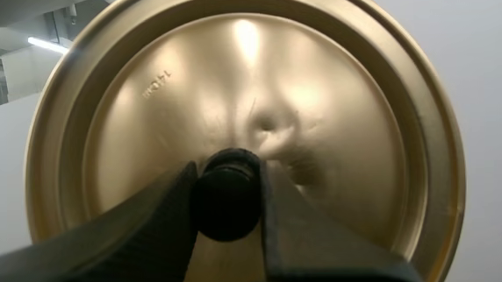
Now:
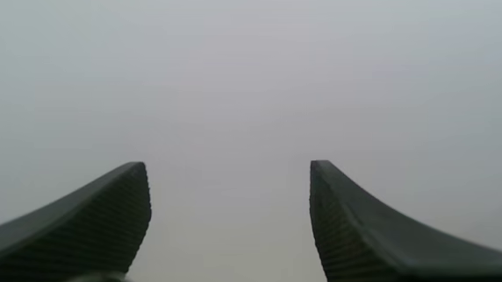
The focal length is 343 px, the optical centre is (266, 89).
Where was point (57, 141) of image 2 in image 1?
out of view
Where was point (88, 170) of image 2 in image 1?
out of view
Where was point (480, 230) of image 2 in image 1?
out of view
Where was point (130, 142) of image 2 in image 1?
out of view
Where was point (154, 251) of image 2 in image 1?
out of view
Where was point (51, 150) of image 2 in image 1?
out of view
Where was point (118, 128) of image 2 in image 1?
out of view
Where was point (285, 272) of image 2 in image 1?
out of view
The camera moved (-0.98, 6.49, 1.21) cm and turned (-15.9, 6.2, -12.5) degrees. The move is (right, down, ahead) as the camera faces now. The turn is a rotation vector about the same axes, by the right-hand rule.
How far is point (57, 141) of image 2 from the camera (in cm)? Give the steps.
Same point in image 1: out of view, so can't triangulate
Depth by eye: about 43.6 cm
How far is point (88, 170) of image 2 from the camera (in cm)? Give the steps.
Same point in image 1: out of view, so can't triangulate
Depth by eye: about 44.5 cm
